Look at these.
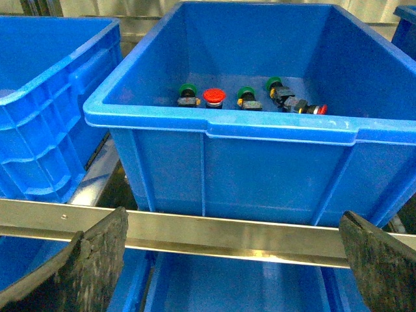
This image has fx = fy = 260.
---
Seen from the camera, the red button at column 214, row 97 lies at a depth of 20 inches.
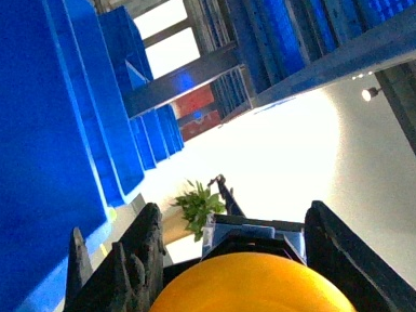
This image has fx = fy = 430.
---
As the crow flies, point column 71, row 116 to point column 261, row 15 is 22 inches.
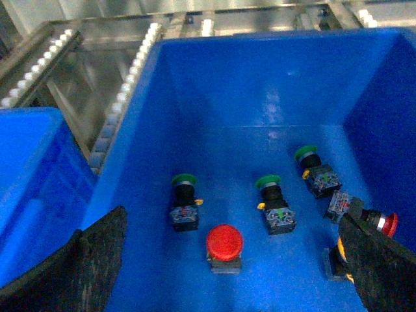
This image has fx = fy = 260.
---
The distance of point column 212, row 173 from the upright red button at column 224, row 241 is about 6 inches.
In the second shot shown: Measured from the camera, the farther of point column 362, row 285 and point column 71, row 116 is point column 71, row 116.
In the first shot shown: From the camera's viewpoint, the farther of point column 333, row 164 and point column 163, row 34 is point column 163, row 34.
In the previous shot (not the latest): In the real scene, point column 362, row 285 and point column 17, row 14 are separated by 20 inches, point to point.
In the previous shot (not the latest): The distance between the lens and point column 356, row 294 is 3 inches.
